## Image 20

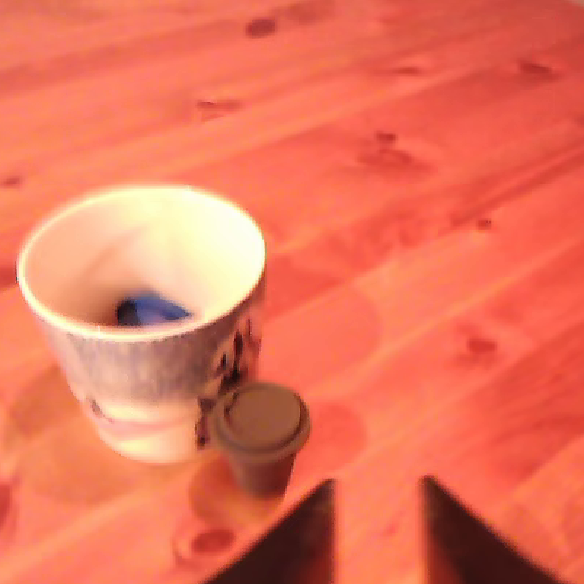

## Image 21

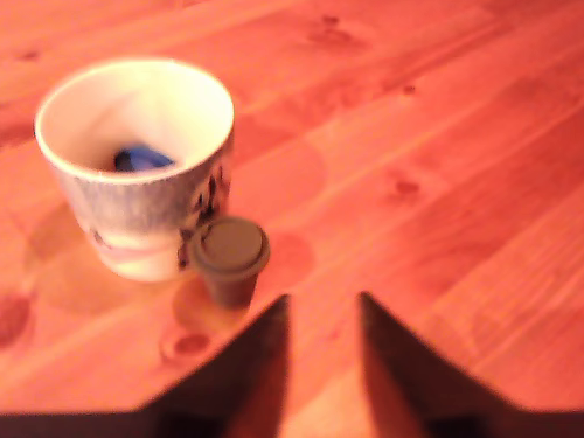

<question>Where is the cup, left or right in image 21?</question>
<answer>left</answer>
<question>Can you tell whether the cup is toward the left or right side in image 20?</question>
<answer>left</answer>
